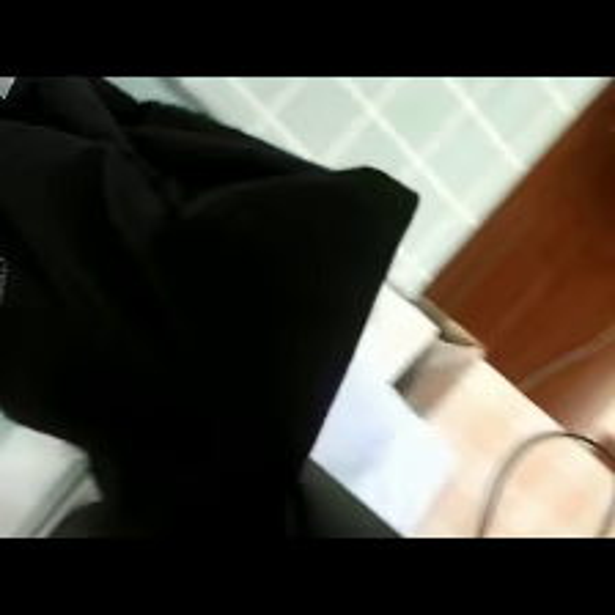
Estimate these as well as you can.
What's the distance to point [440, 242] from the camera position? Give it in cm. Looks like 50 centimetres.
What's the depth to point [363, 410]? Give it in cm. I'd say 51 centimetres.
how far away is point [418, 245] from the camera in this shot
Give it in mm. It's 499 millimetres away.
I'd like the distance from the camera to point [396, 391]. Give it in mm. Estimated at 522 millimetres.
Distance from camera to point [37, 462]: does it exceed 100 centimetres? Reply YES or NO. NO.
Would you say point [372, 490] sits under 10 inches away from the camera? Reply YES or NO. NO.
